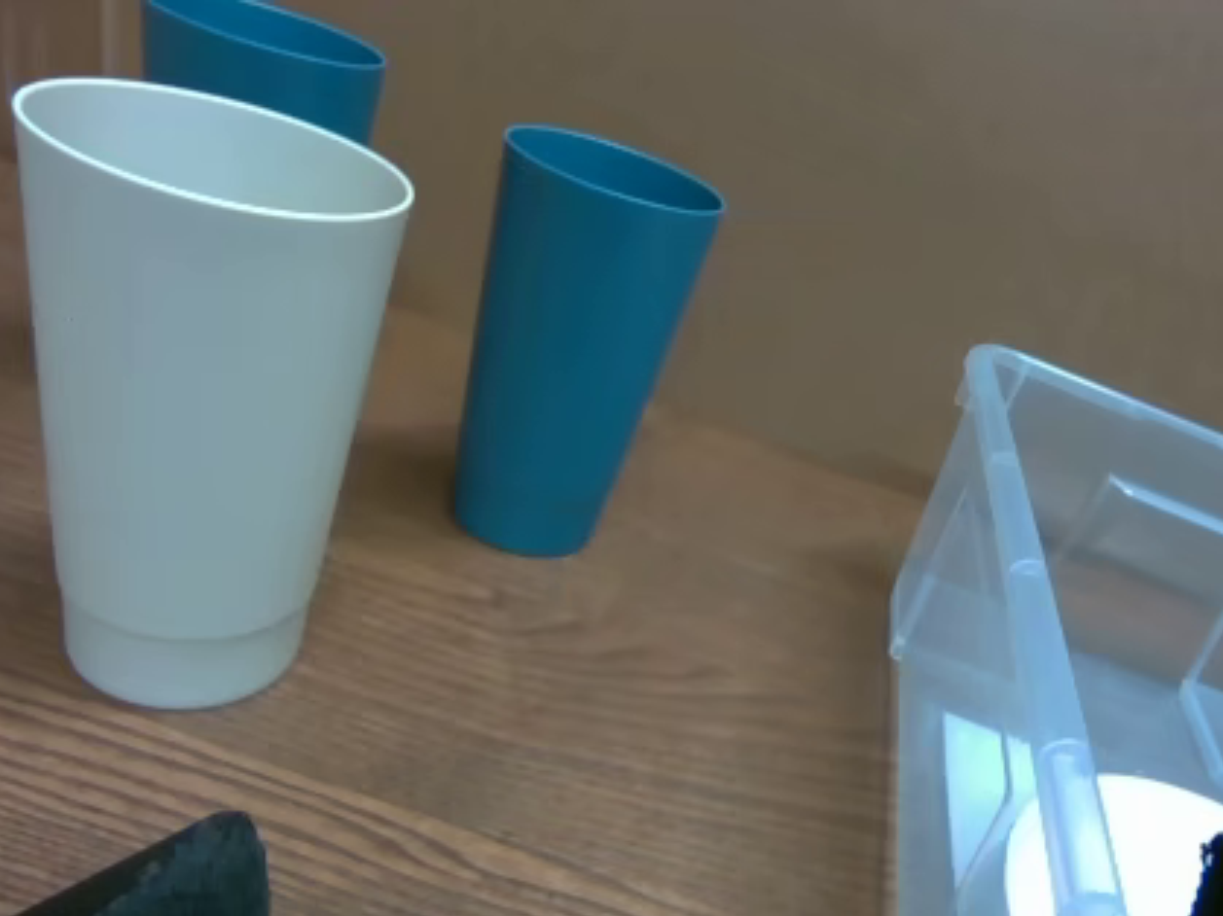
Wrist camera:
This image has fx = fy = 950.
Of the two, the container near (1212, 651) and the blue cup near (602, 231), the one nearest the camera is the blue cup.
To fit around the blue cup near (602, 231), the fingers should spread 7.4 cm.
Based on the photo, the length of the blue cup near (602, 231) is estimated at 18.0 cm.
